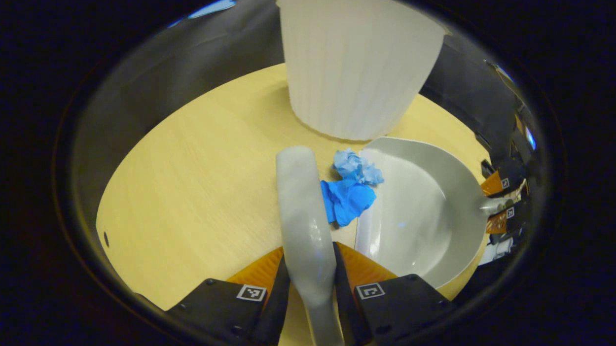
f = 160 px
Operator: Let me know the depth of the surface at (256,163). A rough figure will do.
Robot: About 20 cm
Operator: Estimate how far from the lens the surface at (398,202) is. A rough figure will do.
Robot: About 18 cm
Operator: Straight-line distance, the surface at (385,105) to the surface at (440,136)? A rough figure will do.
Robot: About 24 cm
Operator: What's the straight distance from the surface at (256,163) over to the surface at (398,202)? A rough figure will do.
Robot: About 20 cm
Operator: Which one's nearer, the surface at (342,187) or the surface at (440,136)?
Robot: The surface at (342,187)
